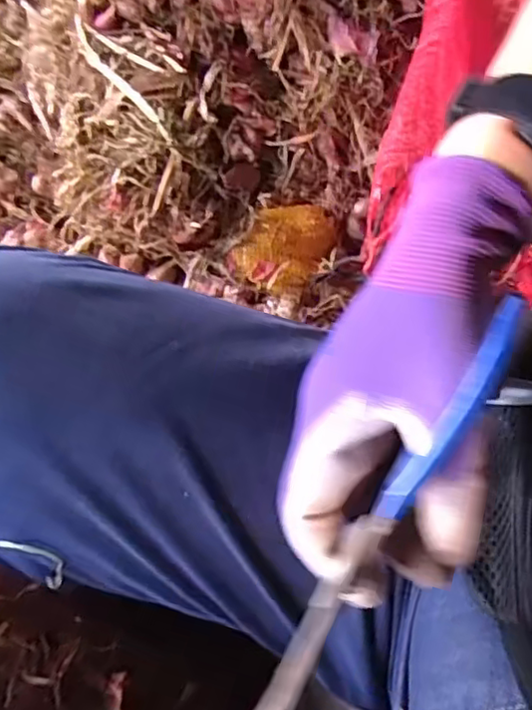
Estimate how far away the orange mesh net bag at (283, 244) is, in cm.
74.0
